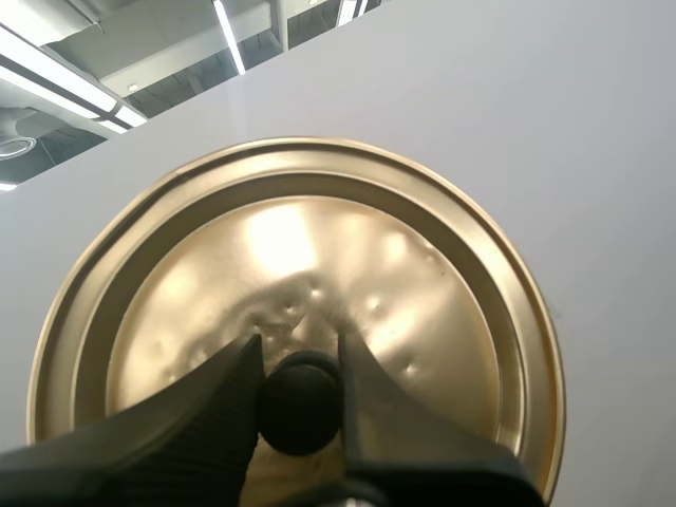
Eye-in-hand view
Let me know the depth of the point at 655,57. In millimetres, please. 292 mm.
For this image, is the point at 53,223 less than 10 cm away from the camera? No.
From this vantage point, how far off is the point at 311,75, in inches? 11.0 in.
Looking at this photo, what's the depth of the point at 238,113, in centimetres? 27.0 cm.
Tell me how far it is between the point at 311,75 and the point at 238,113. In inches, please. 2.2 in.
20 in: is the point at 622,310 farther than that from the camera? No.
